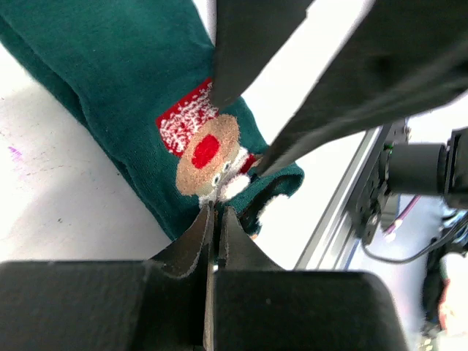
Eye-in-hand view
Must the end effector translate rightward to align with the sock at (126, 63)?
no
How far must you still advance to be level with the sock at (126, 63) in centimeters? Just the number.
3.0
